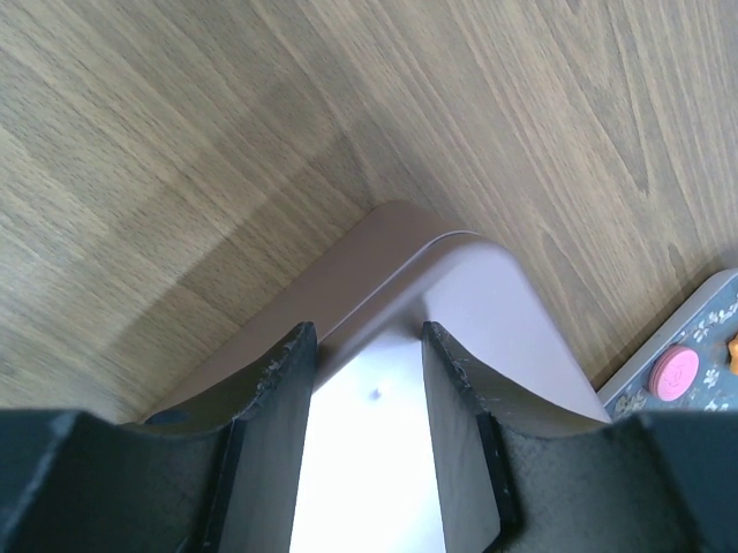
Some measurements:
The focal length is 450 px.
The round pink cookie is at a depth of thirty-four centimetres.
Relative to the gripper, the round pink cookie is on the right.
